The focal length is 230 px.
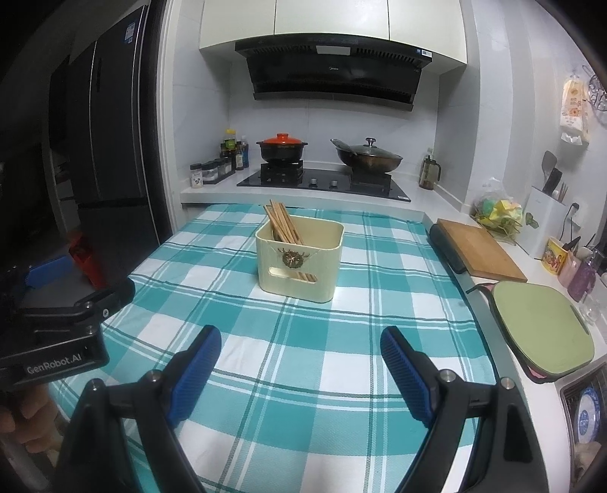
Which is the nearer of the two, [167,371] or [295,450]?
[167,371]

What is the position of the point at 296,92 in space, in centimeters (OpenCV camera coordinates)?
(-2.0, -93.4, 103.2)

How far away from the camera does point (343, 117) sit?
3.682 feet

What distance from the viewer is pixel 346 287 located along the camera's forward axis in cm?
50.0

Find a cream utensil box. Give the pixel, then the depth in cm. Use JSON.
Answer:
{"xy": [299, 260], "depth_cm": 41.5}

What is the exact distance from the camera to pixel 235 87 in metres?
1.084

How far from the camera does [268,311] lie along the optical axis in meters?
0.435

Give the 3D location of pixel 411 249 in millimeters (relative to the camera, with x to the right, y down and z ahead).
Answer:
(336, -40, 649)

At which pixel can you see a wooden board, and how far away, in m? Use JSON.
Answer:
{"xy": [476, 248], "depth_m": 0.511}

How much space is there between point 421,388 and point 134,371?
0.412 metres

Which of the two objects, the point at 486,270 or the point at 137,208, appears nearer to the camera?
the point at 486,270

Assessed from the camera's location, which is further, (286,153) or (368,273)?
(286,153)

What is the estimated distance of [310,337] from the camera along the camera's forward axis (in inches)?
15.22

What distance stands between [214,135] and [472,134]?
4.185ft

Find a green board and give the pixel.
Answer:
(538,328)

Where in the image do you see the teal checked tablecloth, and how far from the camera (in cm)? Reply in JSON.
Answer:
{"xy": [303, 360], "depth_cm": 34.6}

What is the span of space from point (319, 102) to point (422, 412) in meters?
1.410

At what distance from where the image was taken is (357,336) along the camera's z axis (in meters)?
0.389

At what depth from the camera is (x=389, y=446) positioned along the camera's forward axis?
219 mm

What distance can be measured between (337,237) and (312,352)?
0.833 feet

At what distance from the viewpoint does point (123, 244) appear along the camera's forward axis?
3.480 ft
